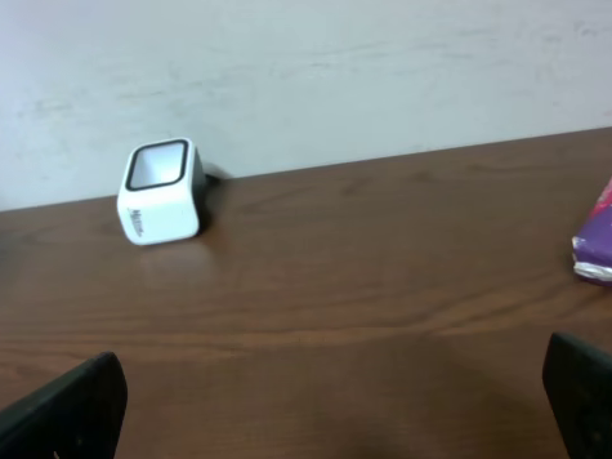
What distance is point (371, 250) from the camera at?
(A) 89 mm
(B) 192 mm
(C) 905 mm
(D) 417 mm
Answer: (D) 417 mm
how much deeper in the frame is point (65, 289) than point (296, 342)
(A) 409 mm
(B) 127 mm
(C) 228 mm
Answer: (B) 127 mm
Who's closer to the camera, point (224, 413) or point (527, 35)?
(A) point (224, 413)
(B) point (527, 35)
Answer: (A) point (224, 413)
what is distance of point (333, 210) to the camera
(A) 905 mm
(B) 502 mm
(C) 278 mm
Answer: (B) 502 mm
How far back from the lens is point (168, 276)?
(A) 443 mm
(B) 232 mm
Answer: (A) 443 mm
